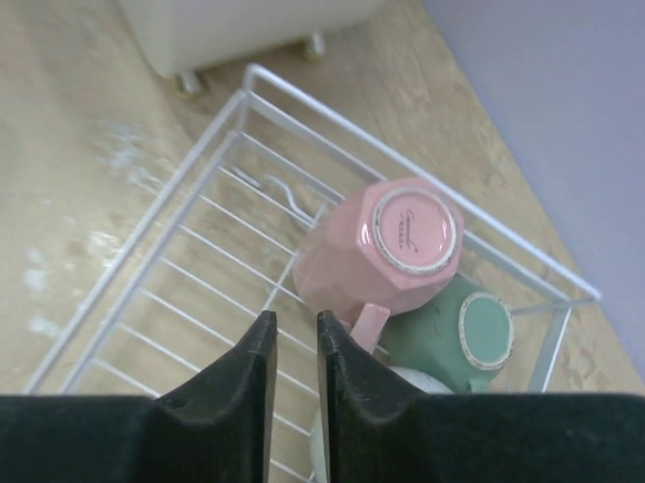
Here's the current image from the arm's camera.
Which of the pale pink faceted ceramic mug at (377,259) and the teal mug at (456,340) sits nearer to my fingertips?
=> The pale pink faceted ceramic mug.
